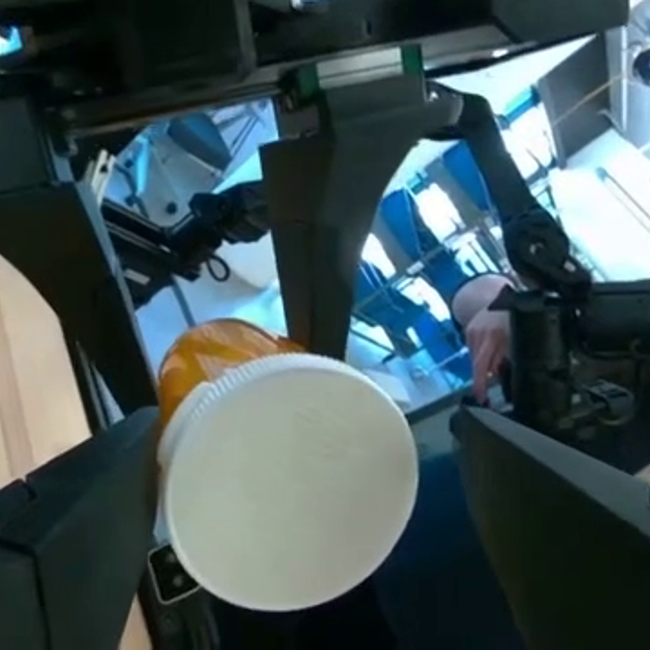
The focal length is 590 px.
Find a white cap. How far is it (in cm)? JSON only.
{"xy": [287, 479], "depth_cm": 9.5}
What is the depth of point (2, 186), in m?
0.11
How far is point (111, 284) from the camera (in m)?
0.13
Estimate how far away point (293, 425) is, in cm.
9.3
